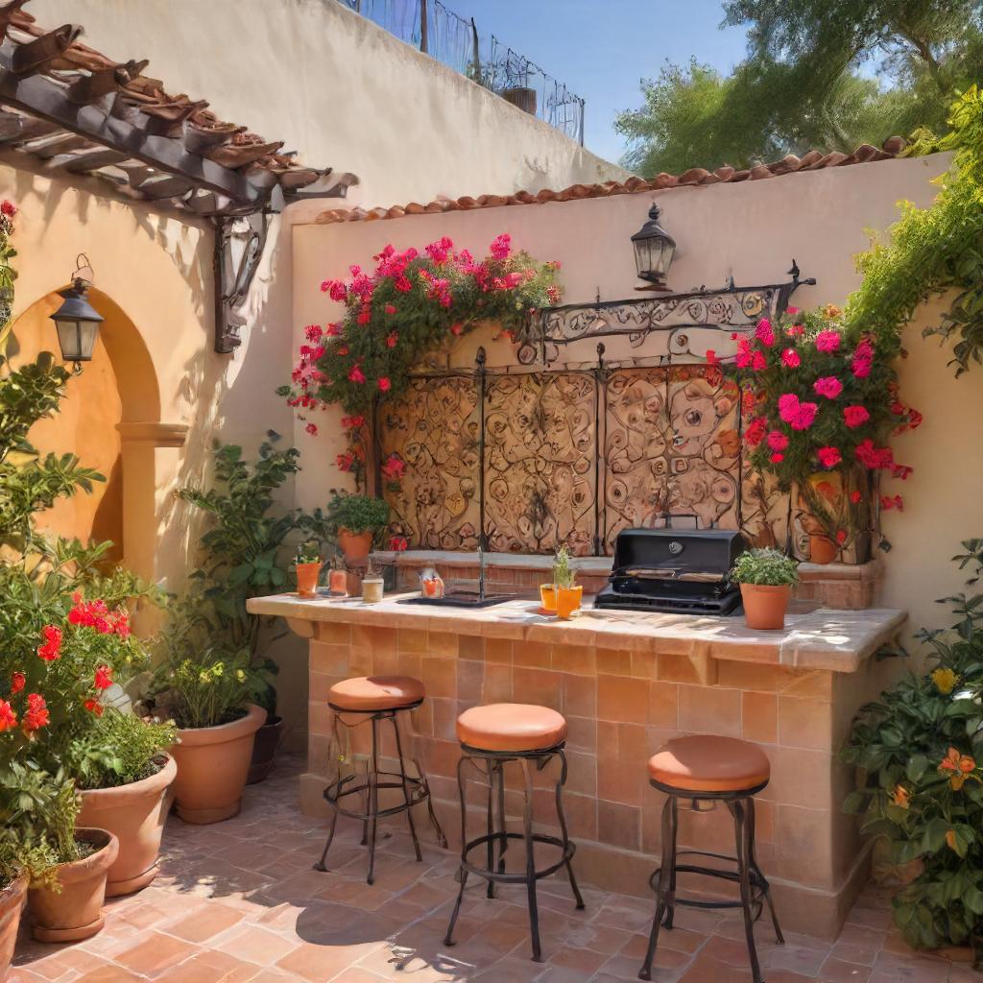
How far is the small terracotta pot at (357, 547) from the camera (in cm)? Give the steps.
Edges: (355, 531), (355, 566)
True size ≈ 23.3 cm
Apparent size = 566 - 531 = 35 px
Focal length ≈ 930 px
Depth = focal length × true size / apparent size = 930 × 23.3 / 35 = 619.1 cm
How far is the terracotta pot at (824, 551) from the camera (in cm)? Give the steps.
Edges: (822, 534), (822, 564)
True size ≈ 16.4 cm
Apparent size = 564 - 534 = 30 px
Depth = focal length × true size / apparent size = 930 × 16.4 / 30 = 508.4 cm
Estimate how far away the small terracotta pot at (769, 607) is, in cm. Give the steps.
Edges: (740, 588), (791, 589)
True size ≈ 24.0 cm
Apparent size = √((791 - 740)² + (589 - 588)²) = 51 px
Depth = focal length × true size / apparent size = 930 × 24.0 / 51 = 437.6 cm
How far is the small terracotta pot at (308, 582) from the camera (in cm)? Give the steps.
Edges: (308, 562), (308, 598)
True size ≈ 22.3 cm
Apparent size = 598 - 562 = 36 px
Depth = focal length × true size / apparent size = 930 × 22.3 / 36 = 576.1 cm
